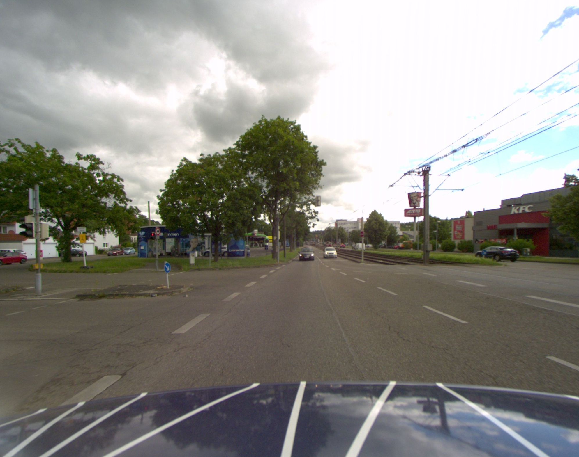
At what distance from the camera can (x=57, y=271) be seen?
19.4 metres

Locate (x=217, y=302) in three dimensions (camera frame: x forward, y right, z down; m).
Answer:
(8.44, -2.26, 2.39)

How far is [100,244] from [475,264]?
74.8 m

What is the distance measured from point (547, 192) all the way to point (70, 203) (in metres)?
58.0

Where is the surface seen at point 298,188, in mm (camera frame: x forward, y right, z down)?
(25942, 928, -3734)

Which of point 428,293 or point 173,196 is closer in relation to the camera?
point 428,293

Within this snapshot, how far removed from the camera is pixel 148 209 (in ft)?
141

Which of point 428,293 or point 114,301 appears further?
point 114,301

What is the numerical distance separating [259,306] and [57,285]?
12530 millimetres

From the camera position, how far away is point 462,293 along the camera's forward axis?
8.37m

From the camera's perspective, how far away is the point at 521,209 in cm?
4008

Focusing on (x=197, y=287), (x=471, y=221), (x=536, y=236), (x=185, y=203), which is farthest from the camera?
(x=471, y=221)

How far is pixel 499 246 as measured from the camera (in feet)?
121

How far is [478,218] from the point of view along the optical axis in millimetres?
48370

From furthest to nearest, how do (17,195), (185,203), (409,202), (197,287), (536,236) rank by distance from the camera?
(409,202), (536,236), (17,195), (185,203), (197,287)

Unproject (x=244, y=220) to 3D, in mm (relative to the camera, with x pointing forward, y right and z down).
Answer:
(21517, -3563, -558)

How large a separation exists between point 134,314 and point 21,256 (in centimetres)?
3650

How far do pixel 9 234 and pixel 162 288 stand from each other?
1906 inches

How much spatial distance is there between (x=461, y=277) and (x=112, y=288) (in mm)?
15817

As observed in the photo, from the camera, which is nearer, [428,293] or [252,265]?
[428,293]

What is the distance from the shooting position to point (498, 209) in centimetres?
4425

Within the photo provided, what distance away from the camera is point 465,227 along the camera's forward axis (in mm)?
51642

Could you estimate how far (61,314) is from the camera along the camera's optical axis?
774cm
